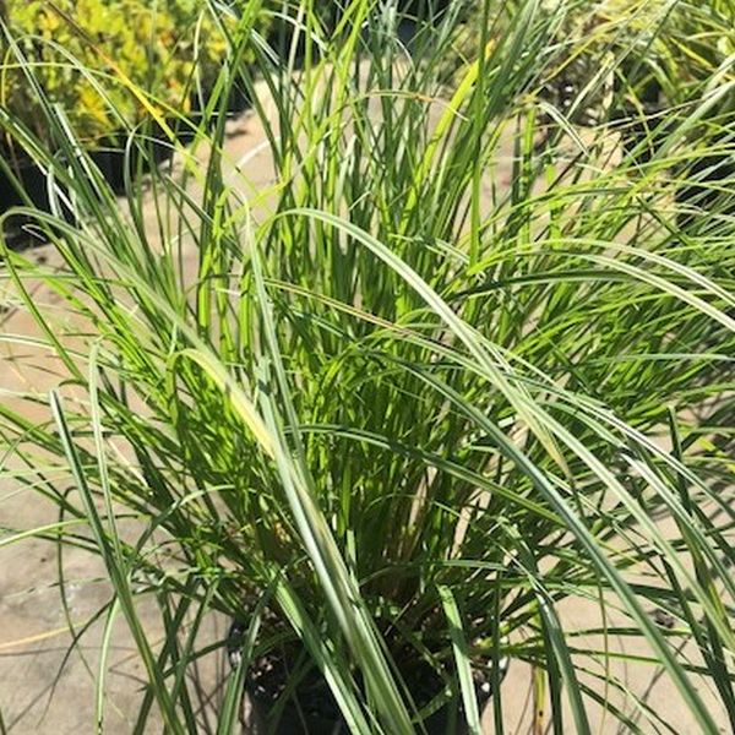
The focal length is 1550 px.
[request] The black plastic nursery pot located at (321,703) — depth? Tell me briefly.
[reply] It's about 98 cm away.
